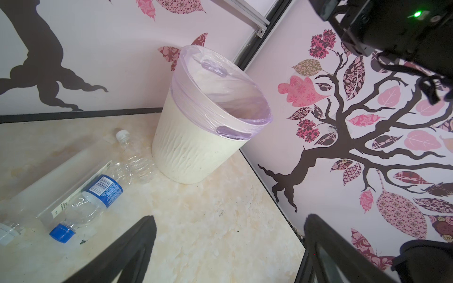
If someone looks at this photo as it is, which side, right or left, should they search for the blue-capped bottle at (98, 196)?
left

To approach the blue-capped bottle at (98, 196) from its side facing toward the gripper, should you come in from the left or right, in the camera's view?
right

